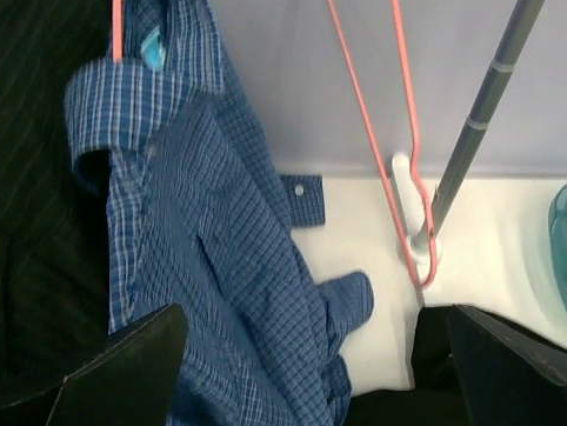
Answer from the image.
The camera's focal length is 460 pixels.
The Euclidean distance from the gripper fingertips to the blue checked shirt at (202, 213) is 28.1 centimetres.
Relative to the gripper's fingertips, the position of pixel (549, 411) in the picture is lower.
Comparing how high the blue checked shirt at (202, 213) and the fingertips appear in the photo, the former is higher.
